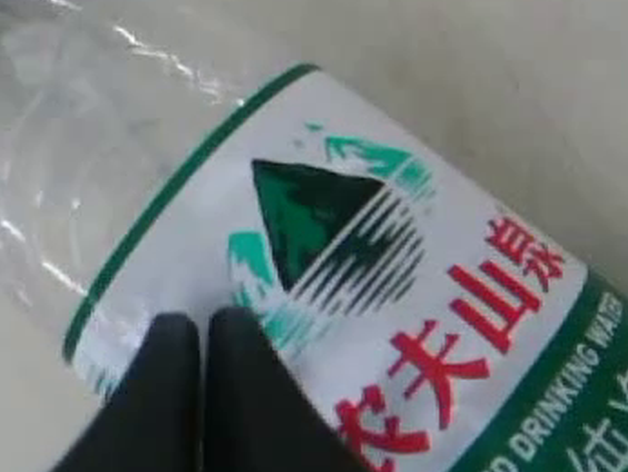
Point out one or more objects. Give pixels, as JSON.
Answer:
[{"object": "plastic water bottle", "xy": [53, 122]}]

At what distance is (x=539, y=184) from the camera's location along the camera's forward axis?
16.5 centimetres

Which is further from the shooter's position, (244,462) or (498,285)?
(498,285)

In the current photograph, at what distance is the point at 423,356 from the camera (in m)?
0.116

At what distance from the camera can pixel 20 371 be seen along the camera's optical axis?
208mm

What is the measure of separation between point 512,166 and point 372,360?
63 mm

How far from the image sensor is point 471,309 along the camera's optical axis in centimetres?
11.9

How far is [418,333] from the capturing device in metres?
0.117

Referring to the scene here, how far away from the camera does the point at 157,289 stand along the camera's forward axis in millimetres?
128

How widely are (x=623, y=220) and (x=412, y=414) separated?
67 millimetres

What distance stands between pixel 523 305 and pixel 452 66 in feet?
0.194

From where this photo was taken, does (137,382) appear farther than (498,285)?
No

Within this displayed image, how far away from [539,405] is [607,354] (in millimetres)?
13

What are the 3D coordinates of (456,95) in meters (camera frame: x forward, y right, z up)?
(0.166, 0.026, 0.026)

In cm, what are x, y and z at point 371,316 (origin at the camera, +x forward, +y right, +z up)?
(11.8, 0.7, -1.0)

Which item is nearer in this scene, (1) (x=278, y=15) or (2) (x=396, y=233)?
(2) (x=396, y=233)

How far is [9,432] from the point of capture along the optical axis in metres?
0.212

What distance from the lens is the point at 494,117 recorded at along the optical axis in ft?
0.539
